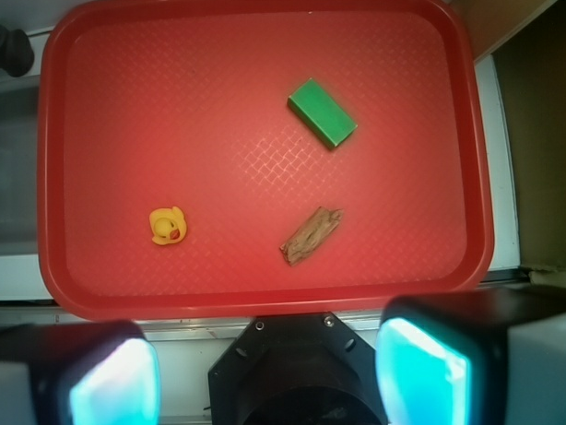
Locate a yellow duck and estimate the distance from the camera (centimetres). (x=168, y=225), 25.8 cm
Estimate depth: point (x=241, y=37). 28.2 cm.
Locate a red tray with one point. (x=219, y=141)
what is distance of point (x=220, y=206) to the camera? 26.9 cm.
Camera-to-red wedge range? No red wedge in this image.
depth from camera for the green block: 27.2 cm.
